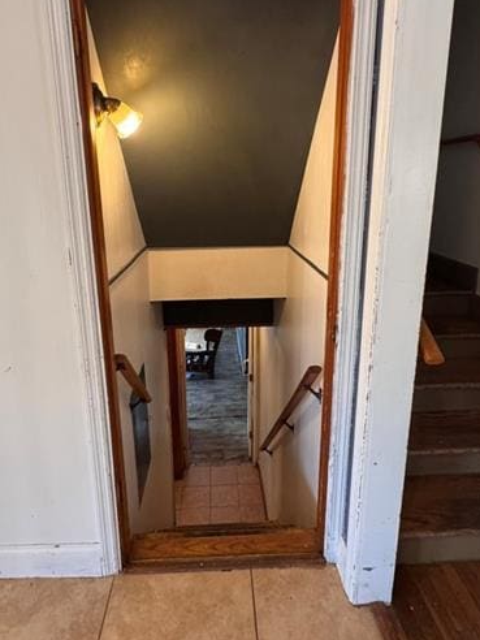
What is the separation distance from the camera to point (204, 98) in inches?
70.0

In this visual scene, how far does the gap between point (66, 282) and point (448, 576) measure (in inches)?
67.9

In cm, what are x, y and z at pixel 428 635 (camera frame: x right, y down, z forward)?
(60, 100, 154)

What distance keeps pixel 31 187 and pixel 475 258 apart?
7.95 ft

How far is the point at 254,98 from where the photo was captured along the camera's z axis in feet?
5.86

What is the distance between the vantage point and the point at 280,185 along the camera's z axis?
7.49 ft

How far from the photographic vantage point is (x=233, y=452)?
6.16 m

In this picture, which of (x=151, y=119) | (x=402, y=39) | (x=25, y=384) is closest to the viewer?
(x=402, y=39)

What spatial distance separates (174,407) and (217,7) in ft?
13.5

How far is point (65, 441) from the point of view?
1.54 metres

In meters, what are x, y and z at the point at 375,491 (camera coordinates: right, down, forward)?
(0.42, 0.53, 1.47)

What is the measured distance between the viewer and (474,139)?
249 centimetres

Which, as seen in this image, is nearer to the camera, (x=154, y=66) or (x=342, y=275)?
(x=342, y=275)

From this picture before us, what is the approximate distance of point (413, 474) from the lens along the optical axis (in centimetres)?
204

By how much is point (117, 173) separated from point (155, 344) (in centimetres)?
168

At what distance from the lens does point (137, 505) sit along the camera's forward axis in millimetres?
2525

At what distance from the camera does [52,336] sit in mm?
1412

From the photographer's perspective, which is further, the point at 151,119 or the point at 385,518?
the point at 151,119

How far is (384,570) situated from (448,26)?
1.63 meters

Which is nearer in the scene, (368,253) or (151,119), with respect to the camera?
(368,253)

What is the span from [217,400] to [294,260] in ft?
18.0

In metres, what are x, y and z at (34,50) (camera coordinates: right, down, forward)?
(-0.57, -0.74, 1.13)

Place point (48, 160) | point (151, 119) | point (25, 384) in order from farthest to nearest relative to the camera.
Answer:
point (151, 119), point (25, 384), point (48, 160)
